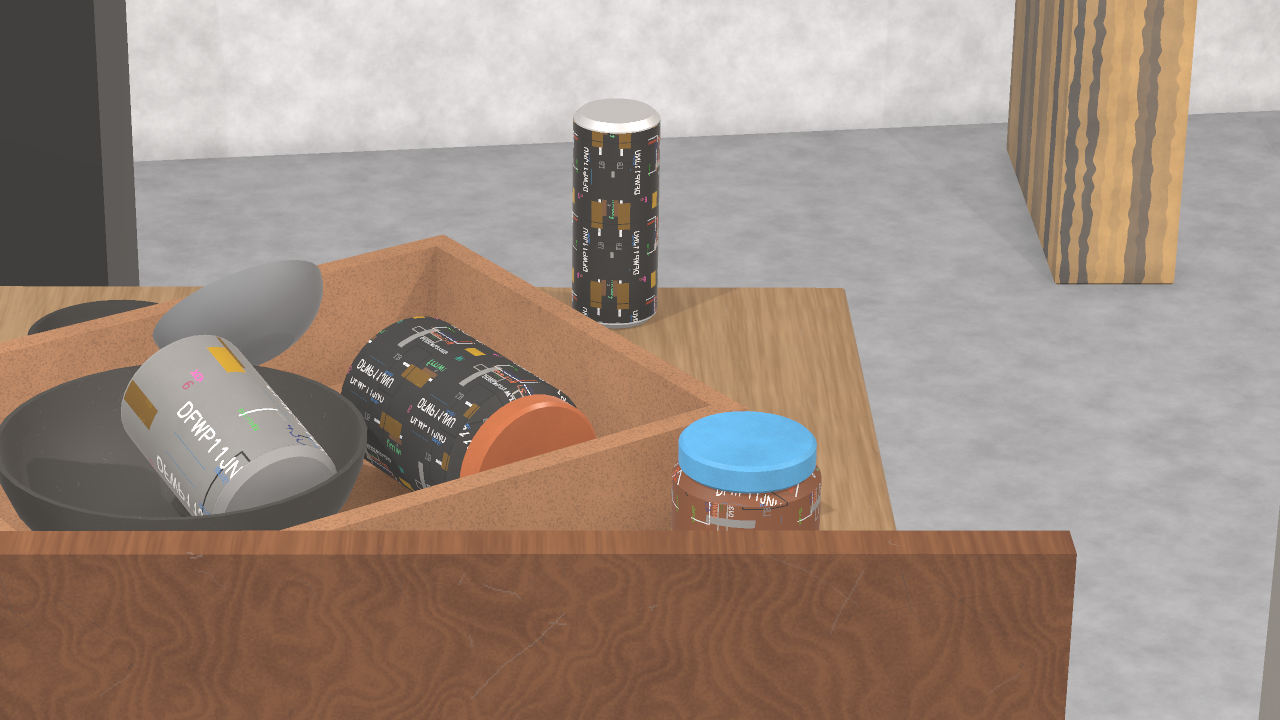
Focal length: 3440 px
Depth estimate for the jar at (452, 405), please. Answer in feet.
About 6.0 feet

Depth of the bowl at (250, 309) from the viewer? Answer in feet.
About 6.1 feet

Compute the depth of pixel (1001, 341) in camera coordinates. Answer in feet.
About 14.5 feet

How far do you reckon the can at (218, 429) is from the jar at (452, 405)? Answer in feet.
About 0.4 feet

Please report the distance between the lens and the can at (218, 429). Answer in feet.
About 5.8 feet

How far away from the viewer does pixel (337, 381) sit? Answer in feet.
About 6.7 feet

